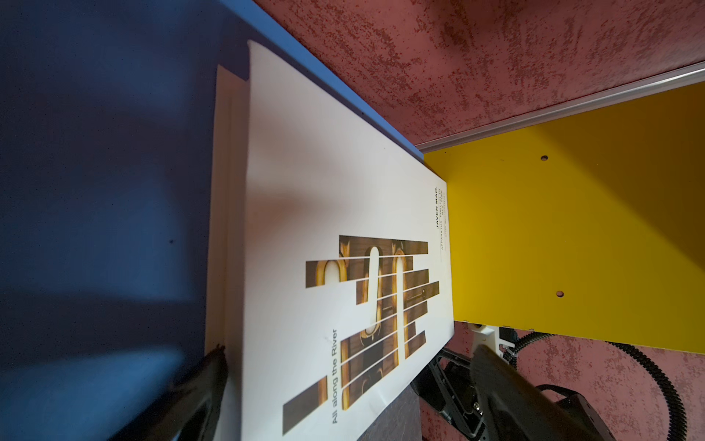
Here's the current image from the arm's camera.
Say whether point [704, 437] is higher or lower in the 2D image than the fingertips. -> lower
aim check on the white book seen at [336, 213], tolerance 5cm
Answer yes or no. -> yes
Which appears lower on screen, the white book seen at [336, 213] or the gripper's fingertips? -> the gripper's fingertips
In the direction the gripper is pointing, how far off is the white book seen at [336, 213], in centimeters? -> 5.2
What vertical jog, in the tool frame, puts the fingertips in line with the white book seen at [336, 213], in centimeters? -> 3.3 up
